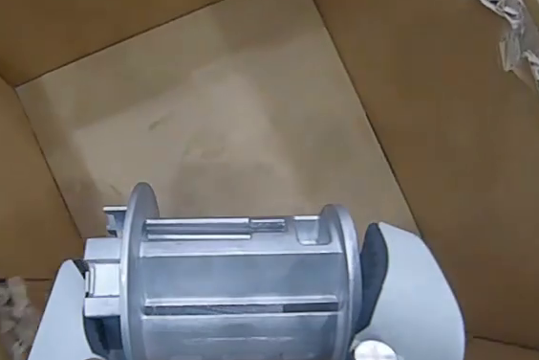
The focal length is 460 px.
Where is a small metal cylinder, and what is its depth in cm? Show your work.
Location: (193, 289)
Edges: (87, 290), (359, 290)
Apparent size = 359 - 87 = 272 px
True size ≈ 6.0 cm
Depth = focal length × true size / apparent size = 460 × 6.0 / 272 = 10.1 cm
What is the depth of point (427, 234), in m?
0.315
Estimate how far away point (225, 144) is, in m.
0.315
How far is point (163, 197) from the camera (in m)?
0.309
